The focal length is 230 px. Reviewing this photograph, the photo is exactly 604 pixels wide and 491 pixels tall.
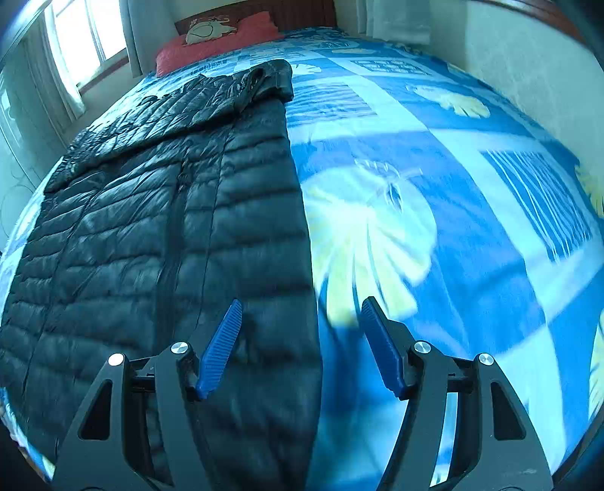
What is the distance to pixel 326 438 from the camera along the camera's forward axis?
0.08 meters

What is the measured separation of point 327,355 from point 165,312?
0.09m

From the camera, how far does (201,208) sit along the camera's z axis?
15.5 cm

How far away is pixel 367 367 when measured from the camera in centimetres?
9.4

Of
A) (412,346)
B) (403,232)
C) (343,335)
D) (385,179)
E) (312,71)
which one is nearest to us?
(412,346)

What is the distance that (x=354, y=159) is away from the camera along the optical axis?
17.4 centimetres

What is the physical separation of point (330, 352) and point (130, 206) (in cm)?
20.6

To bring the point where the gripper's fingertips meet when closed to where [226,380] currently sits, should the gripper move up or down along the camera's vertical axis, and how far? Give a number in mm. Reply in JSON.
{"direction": "down", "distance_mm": 28}

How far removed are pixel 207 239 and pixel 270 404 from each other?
10.2cm

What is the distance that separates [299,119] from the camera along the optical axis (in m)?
0.23

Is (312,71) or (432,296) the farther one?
(312,71)

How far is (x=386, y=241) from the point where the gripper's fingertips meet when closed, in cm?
6.1

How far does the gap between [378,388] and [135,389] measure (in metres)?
0.10

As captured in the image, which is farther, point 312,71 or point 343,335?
point 312,71

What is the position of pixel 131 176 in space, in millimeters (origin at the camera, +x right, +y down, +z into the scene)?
(-192, -76, 200)

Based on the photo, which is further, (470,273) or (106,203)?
(106,203)

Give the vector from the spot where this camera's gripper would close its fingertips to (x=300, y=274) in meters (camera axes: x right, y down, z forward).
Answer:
(-0.002, -0.021, -0.010)

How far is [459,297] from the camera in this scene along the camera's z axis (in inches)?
4.05

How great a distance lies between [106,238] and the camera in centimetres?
15.2

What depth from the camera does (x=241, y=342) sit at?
0.10m

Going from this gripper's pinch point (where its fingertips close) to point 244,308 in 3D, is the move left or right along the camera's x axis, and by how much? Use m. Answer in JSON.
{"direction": "left", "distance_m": 0.030}

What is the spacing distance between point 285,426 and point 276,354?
0.04 meters

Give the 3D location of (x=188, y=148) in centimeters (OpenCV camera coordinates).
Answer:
(-11.9, -10.0, 20.7)

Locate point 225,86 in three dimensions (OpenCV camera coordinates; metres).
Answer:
(-0.125, -0.256, 0.297)

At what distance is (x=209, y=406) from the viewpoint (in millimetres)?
84

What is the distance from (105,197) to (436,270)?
314mm

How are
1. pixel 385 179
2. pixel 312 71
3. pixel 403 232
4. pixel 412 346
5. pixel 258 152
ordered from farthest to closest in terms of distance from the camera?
1. pixel 312 71
2. pixel 258 152
3. pixel 385 179
4. pixel 403 232
5. pixel 412 346
